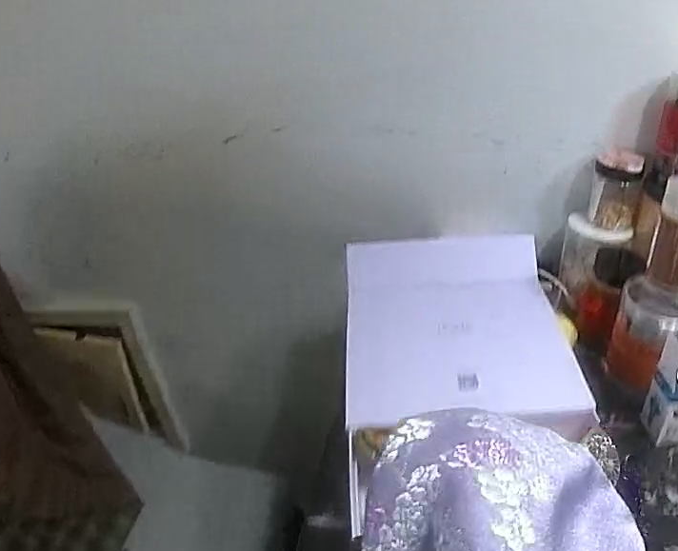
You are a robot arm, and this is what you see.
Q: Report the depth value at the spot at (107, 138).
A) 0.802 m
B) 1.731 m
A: A)
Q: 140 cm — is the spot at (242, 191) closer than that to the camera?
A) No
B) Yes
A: B)
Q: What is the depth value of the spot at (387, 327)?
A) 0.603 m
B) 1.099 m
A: A)
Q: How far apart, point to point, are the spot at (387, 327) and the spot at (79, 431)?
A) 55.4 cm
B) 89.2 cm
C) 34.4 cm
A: A)
